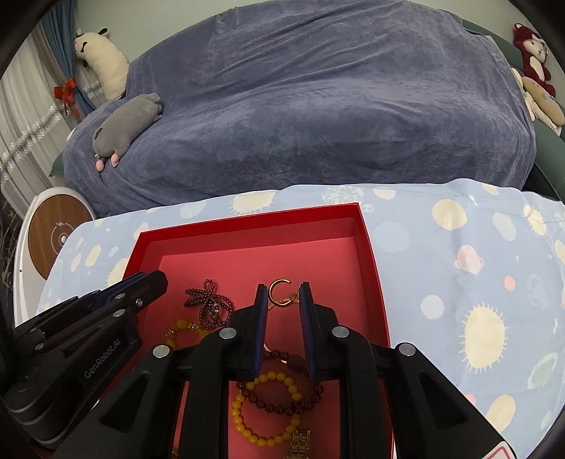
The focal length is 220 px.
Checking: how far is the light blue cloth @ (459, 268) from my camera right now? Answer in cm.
16.6 cm
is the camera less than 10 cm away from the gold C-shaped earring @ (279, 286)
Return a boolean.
False
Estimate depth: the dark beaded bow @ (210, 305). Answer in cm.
19.5 cm
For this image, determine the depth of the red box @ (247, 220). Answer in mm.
201 mm
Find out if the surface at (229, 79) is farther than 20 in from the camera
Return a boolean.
True
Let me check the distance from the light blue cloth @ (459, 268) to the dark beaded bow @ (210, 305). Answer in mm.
250 mm
